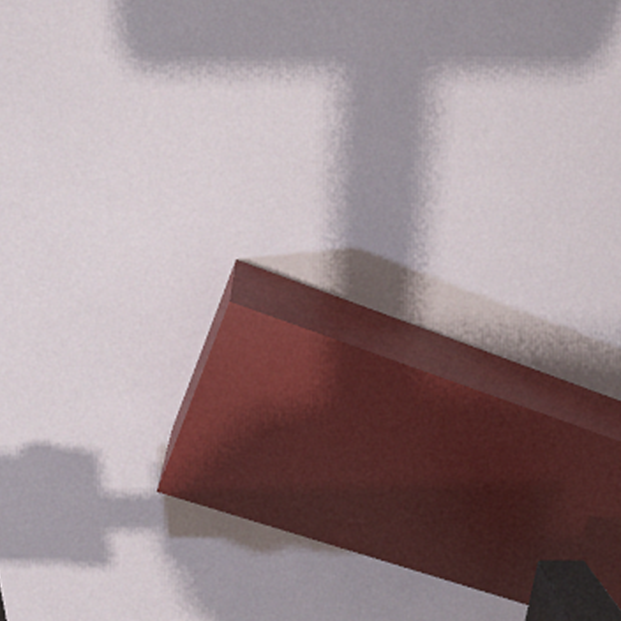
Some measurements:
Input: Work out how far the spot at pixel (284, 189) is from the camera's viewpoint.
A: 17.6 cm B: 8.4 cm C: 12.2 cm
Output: C
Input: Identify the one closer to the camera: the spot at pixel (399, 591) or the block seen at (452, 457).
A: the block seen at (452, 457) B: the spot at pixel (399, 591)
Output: A
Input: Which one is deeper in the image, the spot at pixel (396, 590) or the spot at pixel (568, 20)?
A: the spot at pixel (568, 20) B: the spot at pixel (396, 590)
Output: B
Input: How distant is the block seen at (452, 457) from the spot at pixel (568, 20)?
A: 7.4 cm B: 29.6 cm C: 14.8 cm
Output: A
